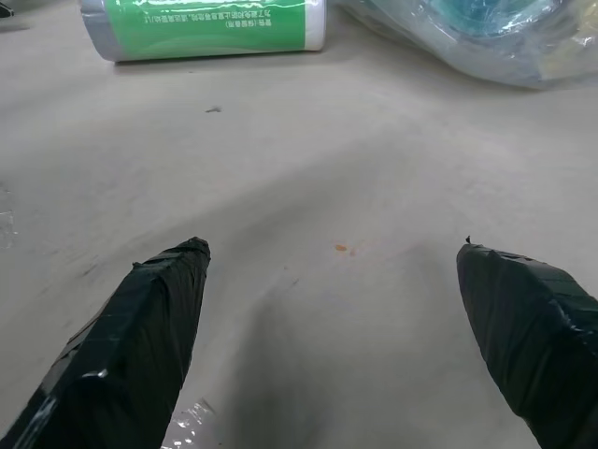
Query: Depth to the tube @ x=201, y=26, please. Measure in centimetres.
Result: 22.3 centimetres
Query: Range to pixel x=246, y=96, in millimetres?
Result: 212 millimetres
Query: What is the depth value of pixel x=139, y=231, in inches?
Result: 5.7 inches
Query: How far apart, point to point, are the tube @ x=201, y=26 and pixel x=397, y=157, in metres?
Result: 0.148 metres
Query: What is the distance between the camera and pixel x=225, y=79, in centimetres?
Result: 22.8 centimetres
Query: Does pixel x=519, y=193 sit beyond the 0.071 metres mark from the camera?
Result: yes
